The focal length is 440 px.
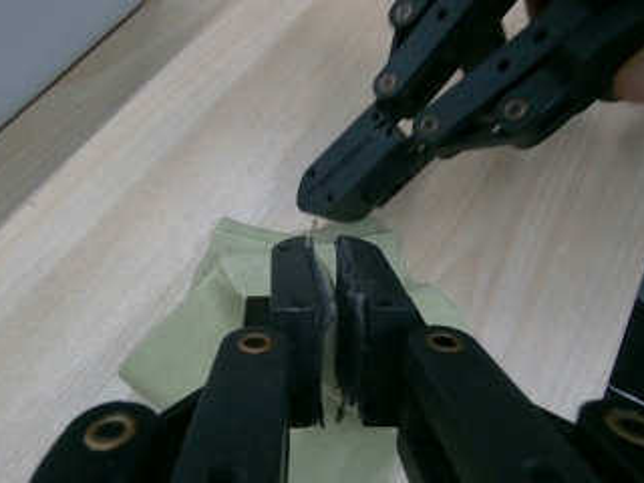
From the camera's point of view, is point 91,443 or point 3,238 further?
point 3,238

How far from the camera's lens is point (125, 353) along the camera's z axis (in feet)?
0.478

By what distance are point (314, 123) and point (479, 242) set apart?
0.087 m

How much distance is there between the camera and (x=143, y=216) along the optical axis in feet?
0.546

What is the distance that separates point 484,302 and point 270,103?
0.124 meters

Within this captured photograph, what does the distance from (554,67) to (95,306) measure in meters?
0.159

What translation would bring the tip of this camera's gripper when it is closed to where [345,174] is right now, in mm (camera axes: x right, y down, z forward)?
(6, -29, 24)

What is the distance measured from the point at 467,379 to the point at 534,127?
83 millimetres

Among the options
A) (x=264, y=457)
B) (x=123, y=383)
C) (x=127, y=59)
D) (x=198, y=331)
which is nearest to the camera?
(x=264, y=457)

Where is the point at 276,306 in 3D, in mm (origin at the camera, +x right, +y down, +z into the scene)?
(-8, 11, 74)

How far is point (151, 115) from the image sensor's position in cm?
18.6

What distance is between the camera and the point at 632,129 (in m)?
0.222

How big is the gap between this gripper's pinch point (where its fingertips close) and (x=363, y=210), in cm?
4.0

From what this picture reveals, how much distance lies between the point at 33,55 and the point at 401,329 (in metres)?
0.177

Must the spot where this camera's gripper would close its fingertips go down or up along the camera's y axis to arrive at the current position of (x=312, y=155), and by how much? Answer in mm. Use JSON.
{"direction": "up", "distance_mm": 45}

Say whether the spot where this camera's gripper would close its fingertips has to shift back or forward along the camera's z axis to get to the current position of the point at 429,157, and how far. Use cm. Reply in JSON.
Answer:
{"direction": "forward", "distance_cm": 2.4}

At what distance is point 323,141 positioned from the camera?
19.3cm

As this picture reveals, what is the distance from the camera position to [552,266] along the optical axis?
0.605ft

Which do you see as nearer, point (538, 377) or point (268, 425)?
point (268, 425)

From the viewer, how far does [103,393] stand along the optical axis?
0.457 ft

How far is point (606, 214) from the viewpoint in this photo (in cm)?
19.9

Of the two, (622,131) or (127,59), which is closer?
(127,59)

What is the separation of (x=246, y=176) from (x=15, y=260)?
0.093 metres

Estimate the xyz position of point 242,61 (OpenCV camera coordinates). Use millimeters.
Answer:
(-38, -86, 206)

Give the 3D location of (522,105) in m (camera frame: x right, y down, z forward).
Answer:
(0.051, -0.035, 0.116)

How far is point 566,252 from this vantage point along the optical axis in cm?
18.8

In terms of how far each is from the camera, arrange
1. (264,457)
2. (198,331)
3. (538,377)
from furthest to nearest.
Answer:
(538,377)
(198,331)
(264,457)
